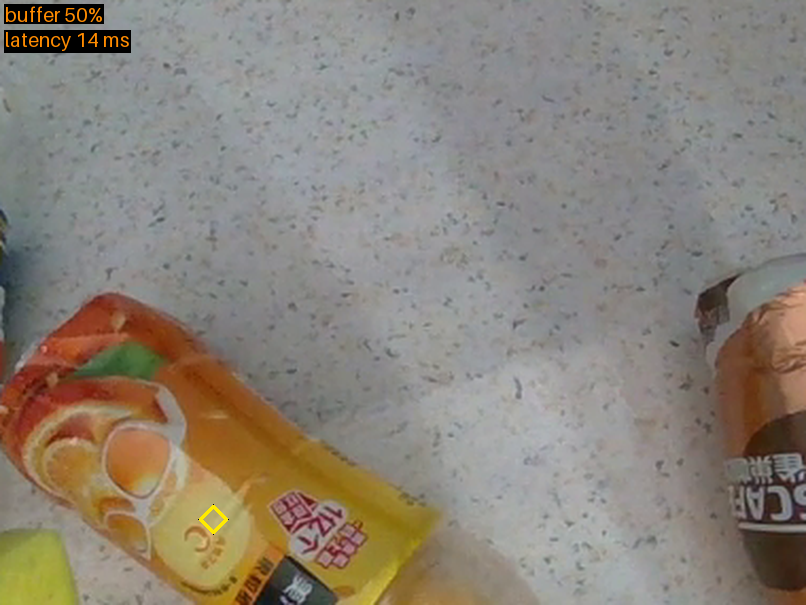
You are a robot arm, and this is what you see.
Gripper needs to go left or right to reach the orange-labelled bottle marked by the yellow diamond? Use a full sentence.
With the gripper as reference, the orange-labelled bottle marked by the yellow diamond sits to the left.
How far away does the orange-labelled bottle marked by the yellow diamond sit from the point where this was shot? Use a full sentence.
The range from the camera to the orange-labelled bottle marked by the yellow diamond is 21.8 cm.
